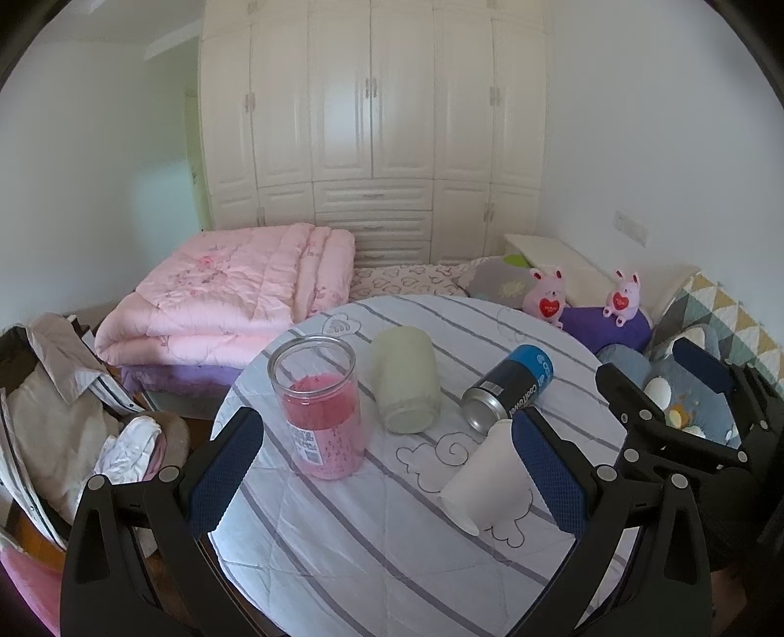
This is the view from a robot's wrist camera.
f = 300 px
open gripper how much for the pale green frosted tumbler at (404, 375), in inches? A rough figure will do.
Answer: 3in
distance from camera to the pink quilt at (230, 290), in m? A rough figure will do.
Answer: 0.92m
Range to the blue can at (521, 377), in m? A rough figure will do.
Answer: 0.30m
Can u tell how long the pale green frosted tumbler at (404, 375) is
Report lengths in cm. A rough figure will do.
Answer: 12cm
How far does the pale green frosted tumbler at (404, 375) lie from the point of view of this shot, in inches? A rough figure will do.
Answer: 12in
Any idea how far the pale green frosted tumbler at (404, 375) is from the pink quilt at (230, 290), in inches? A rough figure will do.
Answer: 33in
